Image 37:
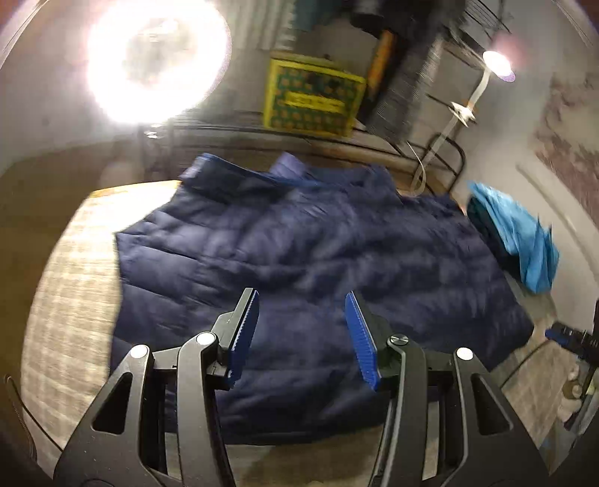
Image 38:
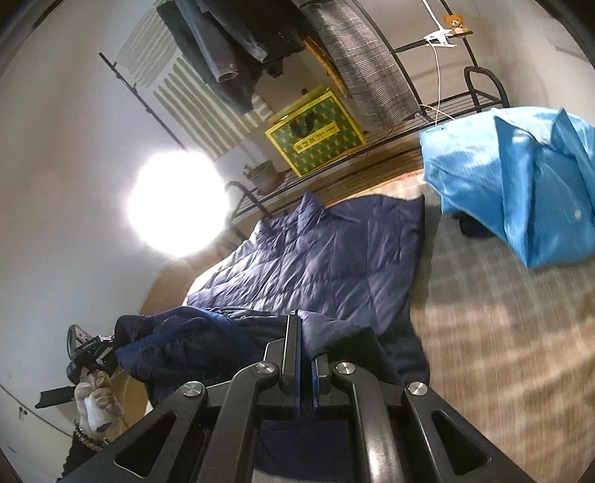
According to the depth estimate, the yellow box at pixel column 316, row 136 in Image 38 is 86.6 centimetres from the camera.
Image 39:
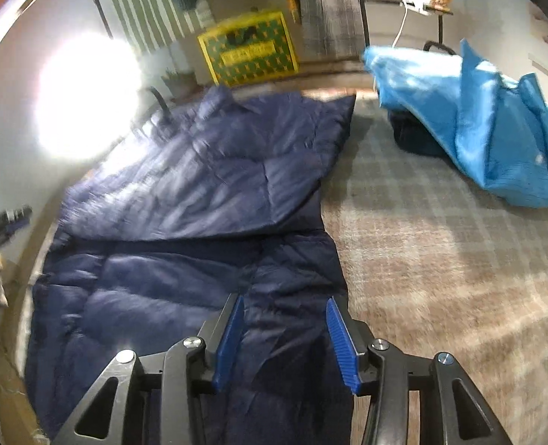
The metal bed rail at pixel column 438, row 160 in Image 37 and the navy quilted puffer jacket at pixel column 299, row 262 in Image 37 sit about 123.3 centimetres from each other.
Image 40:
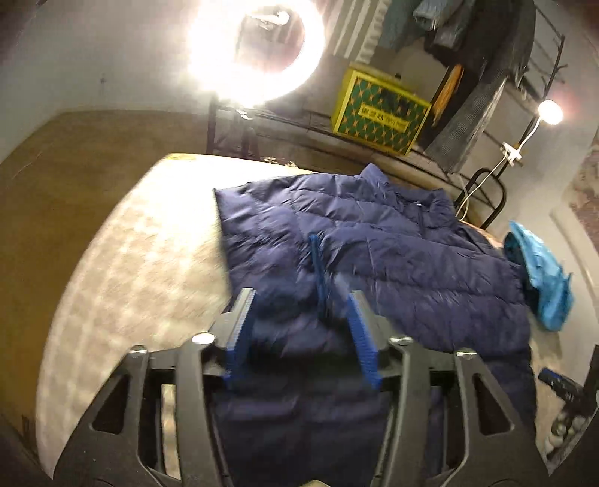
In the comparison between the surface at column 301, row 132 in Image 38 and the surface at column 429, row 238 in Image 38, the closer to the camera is the surface at column 429, row 238 in Image 38.
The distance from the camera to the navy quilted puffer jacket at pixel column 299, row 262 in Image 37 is 24.3 centimetres.
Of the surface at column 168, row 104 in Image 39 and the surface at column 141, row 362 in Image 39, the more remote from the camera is the surface at column 168, row 104 in Image 39.
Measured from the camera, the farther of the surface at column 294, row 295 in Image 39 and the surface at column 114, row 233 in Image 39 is the surface at column 114, row 233 in Image 39.
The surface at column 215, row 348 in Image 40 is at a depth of 7.1 centimetres.
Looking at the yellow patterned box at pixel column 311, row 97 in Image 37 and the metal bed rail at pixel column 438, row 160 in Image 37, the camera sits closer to the yellow patterned box.
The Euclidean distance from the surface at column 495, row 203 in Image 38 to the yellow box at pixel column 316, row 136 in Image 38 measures 77.5 centimetres.
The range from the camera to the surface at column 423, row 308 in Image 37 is 23.1 centimetres.
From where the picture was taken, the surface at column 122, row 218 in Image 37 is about 28.1 centimetres away.
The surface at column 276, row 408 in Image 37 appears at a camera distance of 14.8 centimetres.
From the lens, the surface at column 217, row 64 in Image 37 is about 34.2 centimetres away.
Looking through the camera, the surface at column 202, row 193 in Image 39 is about 22.3 centimetres away.
